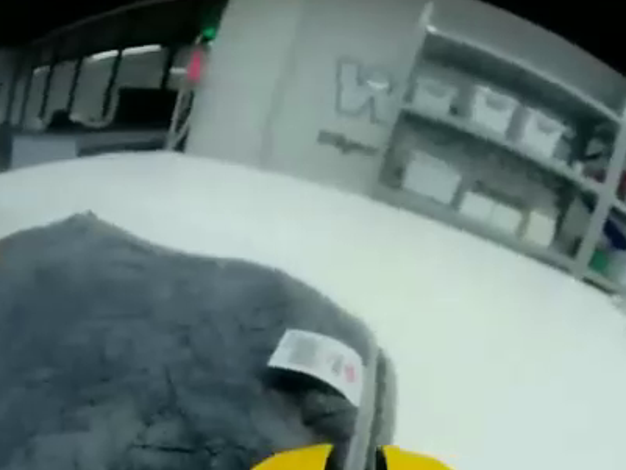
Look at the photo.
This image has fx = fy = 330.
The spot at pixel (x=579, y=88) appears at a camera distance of 1948 mm.
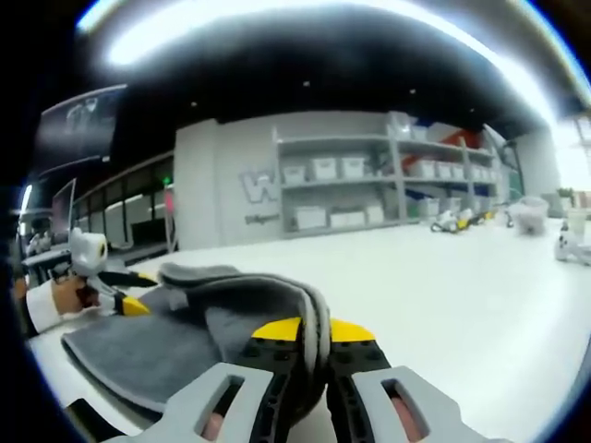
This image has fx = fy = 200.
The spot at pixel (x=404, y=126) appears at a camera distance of 2293 mm.
